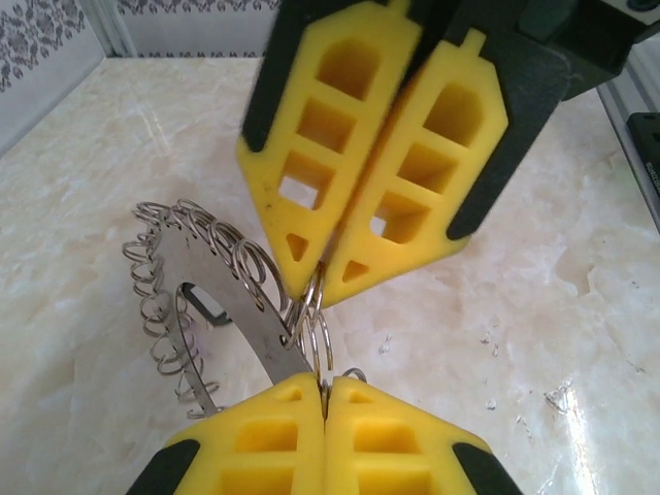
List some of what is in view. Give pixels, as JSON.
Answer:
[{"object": "keyring", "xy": [232, 299]}]

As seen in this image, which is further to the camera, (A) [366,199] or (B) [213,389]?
(B) [213,389]

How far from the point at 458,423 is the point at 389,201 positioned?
8.60 inches

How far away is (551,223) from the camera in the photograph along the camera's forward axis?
0.35 meters

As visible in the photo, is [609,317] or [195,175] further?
[195,175]

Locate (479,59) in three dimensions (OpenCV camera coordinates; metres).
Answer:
(0.029, -0.036, 0.075)

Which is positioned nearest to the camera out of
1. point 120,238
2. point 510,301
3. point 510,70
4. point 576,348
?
point 510,70

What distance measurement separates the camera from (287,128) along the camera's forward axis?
0.261ft

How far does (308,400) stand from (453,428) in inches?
1.06

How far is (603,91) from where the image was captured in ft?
1.54

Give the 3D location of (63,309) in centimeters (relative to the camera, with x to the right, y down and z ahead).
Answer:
(-22.0, 5.0, 34.1)

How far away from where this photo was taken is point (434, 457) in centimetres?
6.0

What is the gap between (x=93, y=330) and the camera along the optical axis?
32.5cm

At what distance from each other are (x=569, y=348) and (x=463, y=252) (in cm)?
10.5

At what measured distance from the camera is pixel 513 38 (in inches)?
2.90

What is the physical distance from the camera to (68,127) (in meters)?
0.53

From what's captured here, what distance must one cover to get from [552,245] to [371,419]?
32.3cm

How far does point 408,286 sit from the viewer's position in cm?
32.4
